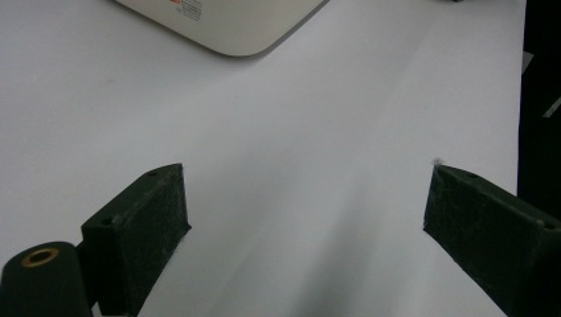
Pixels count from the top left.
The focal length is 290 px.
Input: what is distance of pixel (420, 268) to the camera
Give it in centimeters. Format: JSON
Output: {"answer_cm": 14.2}
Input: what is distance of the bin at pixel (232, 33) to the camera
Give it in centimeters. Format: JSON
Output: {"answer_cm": 18.7}
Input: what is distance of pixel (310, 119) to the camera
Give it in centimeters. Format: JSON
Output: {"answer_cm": 18.8}
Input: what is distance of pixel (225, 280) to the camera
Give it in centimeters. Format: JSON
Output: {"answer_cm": 12.8}
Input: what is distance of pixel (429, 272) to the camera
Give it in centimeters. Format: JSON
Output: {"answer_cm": 14.1}
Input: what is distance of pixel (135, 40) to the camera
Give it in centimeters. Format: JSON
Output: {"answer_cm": 20.9}
